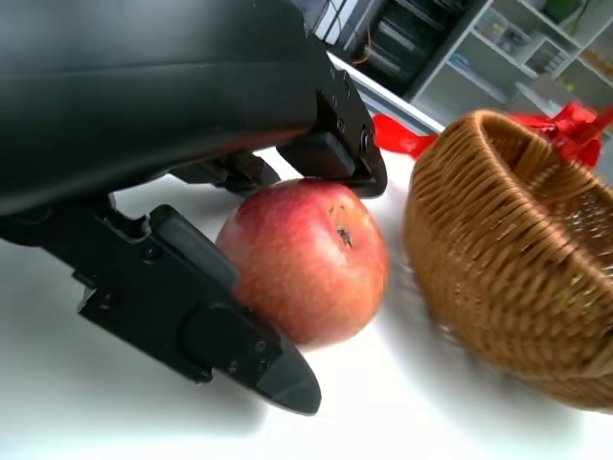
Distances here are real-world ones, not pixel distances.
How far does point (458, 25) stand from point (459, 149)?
360.4cm

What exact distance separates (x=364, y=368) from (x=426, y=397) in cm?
3.8

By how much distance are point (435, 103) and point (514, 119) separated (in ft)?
12.00

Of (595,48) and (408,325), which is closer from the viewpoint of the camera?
(408,325)

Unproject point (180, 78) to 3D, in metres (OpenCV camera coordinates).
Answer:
(-0.022, -0.026, 0.064)

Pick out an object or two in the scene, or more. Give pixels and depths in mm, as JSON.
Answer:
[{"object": "woven brown wicker basket", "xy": [518, 277], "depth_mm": 149}]

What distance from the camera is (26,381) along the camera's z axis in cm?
11.1

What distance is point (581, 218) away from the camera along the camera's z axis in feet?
0.91

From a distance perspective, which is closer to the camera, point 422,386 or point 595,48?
point 422,386

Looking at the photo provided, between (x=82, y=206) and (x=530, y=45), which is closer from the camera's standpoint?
(x=82, y=206)

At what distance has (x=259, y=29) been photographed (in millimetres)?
77

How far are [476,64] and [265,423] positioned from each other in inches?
152.26

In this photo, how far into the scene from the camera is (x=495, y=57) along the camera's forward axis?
3.29 metres

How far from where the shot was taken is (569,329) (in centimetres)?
14.4

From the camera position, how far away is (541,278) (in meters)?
0.14

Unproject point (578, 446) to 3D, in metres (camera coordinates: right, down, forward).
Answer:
(0.159, 0.129, 0.224)

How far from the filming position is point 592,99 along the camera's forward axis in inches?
128.72

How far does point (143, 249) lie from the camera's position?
8.2 centimetres
